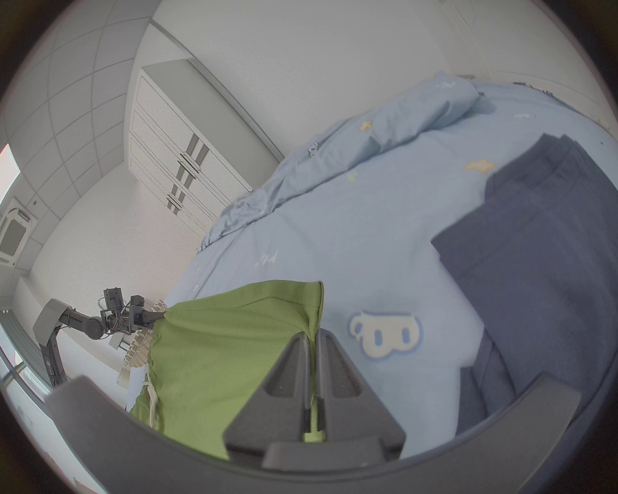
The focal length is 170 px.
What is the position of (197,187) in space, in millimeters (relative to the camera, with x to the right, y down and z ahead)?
(-1057, -574, 1361)

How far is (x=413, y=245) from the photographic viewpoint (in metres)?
0.131

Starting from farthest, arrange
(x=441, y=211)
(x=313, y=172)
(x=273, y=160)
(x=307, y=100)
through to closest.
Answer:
(x=273, y=160)
(x=307, y=100)
(x=313, y=172)
(x=441, y=211)

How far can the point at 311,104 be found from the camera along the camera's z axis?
3.421 feet

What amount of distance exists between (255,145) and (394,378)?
65.05 inches

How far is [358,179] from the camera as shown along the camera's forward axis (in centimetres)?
28.7

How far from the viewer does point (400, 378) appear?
7.6 centimetres

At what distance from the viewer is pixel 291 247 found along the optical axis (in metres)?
0.265

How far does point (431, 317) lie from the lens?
3.47 inches

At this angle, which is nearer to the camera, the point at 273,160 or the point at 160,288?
the point at 273,160

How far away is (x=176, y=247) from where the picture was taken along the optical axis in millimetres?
2160

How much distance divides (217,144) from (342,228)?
4.290 ft

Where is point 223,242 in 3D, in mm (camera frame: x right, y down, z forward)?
(-371, -24, 687)

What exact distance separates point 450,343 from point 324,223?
0.693 feet

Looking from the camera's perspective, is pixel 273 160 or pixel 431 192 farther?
pixel 273 160

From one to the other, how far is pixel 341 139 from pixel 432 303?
0.412m

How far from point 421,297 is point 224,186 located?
59.73 inches

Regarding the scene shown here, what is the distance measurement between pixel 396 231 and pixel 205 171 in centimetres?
154.1

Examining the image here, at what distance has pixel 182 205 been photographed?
167.2cm

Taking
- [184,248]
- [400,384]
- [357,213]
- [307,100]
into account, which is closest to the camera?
[400,384]

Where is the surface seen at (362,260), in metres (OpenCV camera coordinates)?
(0.054, 0.012, 0.159)

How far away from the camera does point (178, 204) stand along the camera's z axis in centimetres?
167.4

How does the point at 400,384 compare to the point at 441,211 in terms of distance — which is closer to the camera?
the point at 400,384
